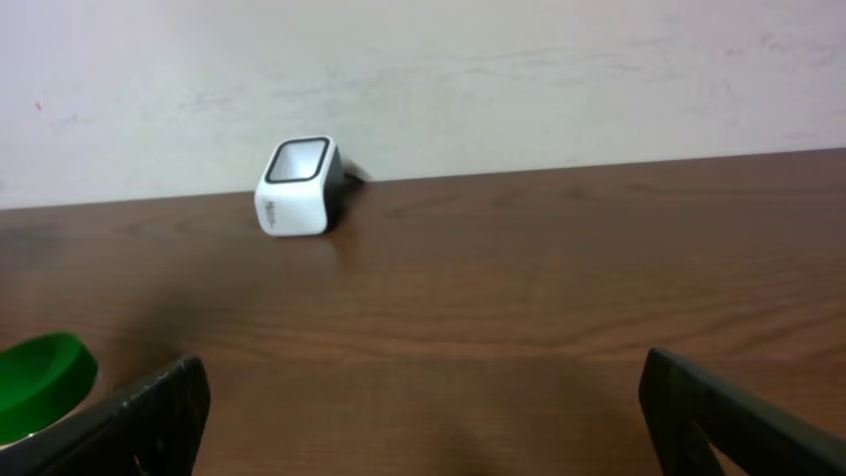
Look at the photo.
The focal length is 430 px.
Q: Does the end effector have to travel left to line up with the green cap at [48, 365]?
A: yes
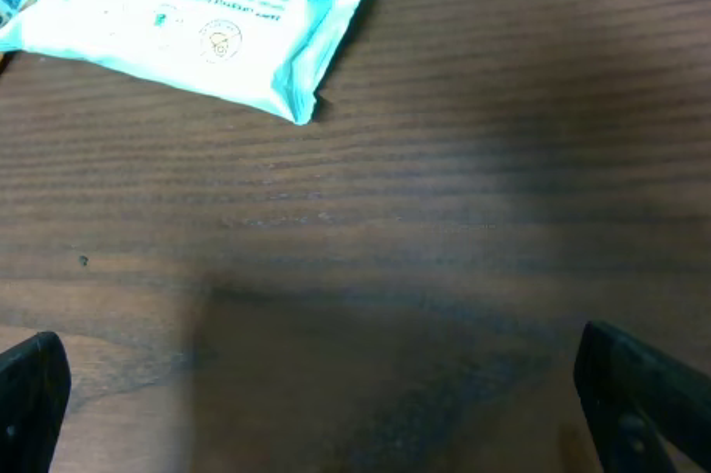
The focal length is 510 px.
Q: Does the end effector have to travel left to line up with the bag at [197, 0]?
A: yes
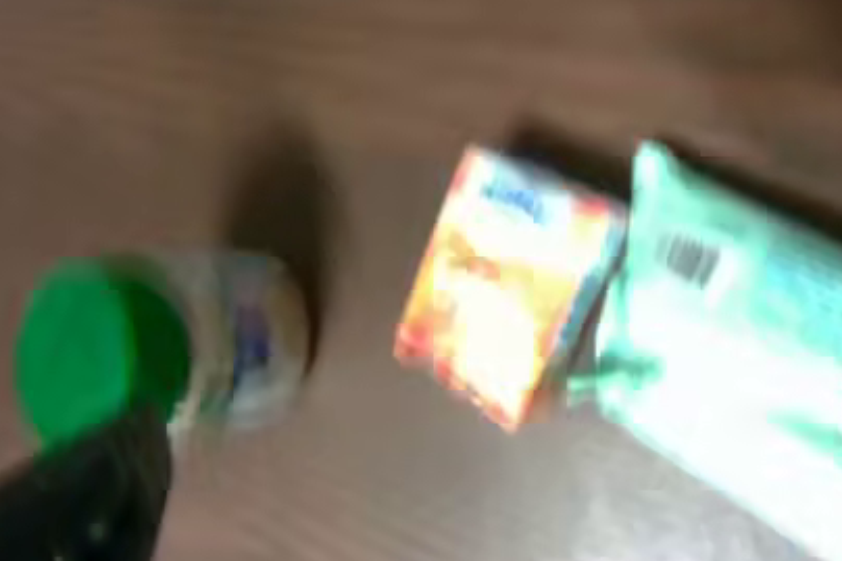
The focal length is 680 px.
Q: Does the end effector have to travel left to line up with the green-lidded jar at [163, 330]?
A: yes
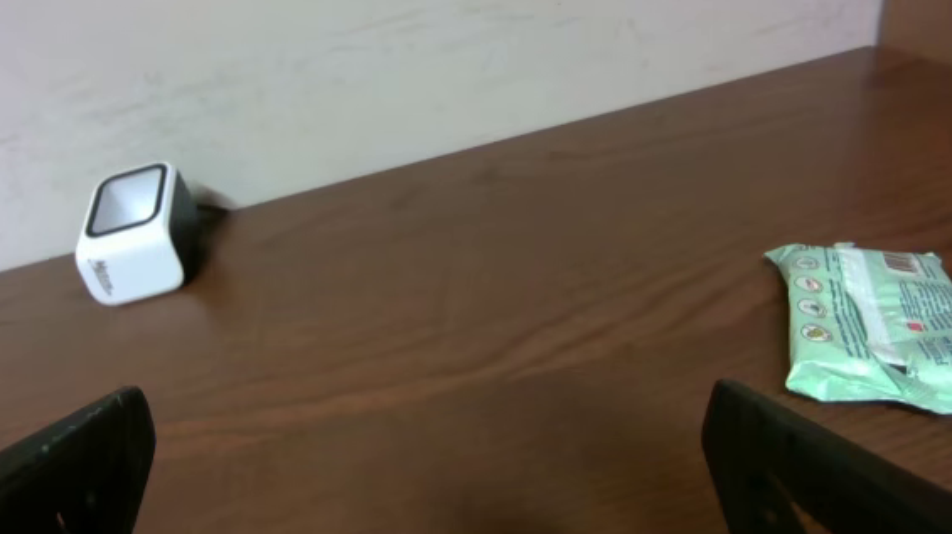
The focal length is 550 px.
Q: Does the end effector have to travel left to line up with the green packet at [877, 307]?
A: no
